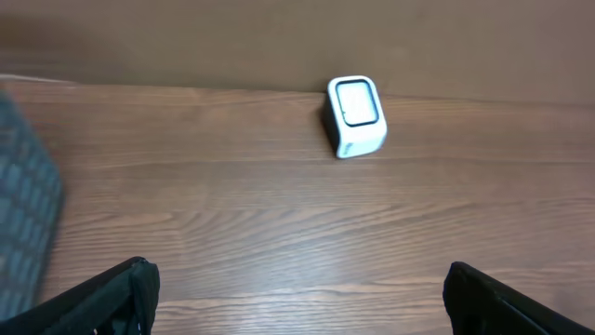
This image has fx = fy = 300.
- Would the grey basket at (30, 178) remain out ahead of the end effector after it moves 50 centimetres forward?
- No.
- Tell me the sideways distance I'd have to cover to line up with the grey basket at (30, 178). Roughly is fine. Use a full sentence.
- Laterally, the grey basket at (30, 178) lies away from the gripper tips by 29 centimetres left.
